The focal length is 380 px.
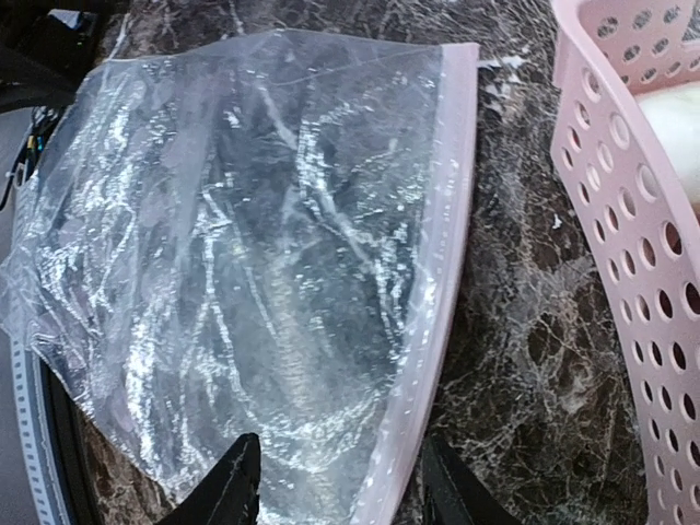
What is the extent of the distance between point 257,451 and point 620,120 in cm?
12.5

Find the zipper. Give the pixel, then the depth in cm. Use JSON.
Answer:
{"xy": [438, 307], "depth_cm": 12.6}

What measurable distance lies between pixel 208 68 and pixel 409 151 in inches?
6.37

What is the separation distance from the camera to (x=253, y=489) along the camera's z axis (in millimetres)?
84

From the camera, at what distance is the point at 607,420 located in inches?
4.50

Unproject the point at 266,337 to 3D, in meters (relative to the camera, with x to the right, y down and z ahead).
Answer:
(-0.035, 0.035, 0.171)

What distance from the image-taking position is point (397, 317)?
6.01 inches

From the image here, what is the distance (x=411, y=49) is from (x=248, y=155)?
0.346 feet

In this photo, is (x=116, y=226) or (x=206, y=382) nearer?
(x=206, y=382)

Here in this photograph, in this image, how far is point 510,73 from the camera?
15.4 centimetres

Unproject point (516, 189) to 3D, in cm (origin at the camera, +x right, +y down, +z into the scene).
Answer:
(7.5, -3.1, 14.5)

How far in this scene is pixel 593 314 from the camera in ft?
0.41

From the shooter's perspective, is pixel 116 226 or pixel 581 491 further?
pixel 116 226

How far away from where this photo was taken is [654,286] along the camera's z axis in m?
0.08

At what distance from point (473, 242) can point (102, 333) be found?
23.0 centimetres

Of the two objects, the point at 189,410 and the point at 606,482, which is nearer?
the point at 606,482

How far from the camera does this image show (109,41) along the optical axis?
11.98 inches

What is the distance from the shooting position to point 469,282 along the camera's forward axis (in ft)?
0.48
